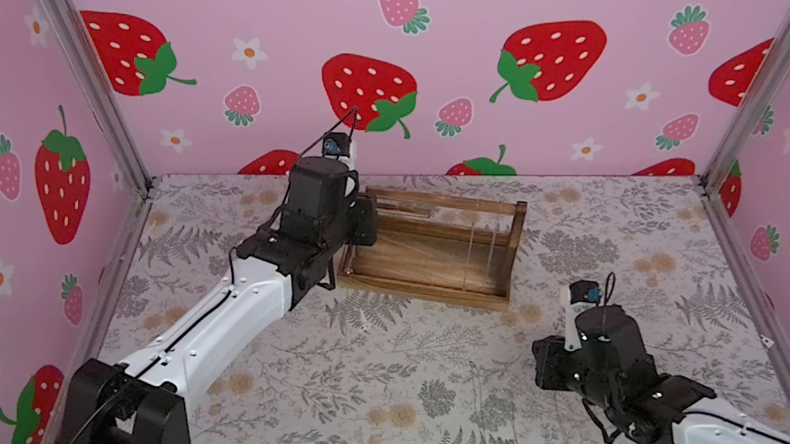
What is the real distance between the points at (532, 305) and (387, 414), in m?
0.32
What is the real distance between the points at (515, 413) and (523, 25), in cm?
64.0
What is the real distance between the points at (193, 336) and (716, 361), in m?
0.85
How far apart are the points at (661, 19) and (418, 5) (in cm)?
41.5
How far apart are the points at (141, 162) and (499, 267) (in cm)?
75.6
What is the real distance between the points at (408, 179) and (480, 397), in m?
0.49
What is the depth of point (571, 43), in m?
1.04
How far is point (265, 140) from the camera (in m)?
1.20
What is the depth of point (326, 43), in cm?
104.5
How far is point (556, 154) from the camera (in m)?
1.23
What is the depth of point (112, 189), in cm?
118.7
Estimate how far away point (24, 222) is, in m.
0.95
